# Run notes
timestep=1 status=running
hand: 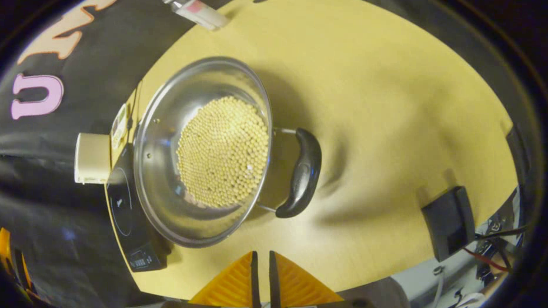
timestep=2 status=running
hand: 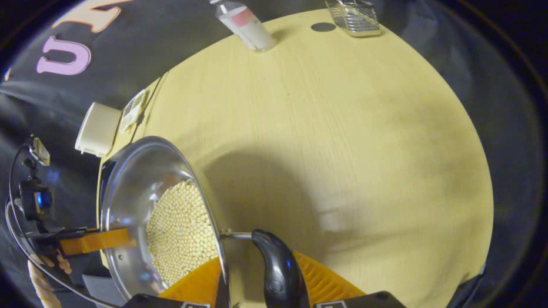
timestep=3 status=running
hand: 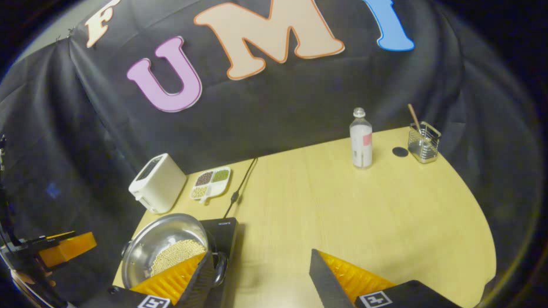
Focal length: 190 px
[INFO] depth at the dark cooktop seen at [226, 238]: 393 mm.
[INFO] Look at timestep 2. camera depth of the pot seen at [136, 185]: 221 mm.
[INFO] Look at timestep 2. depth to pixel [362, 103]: 240 mm.
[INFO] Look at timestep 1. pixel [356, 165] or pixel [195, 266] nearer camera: Pixel [356, 165].
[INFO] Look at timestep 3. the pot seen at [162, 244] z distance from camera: 367 mm.
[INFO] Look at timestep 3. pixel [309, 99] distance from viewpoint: 619 mm.
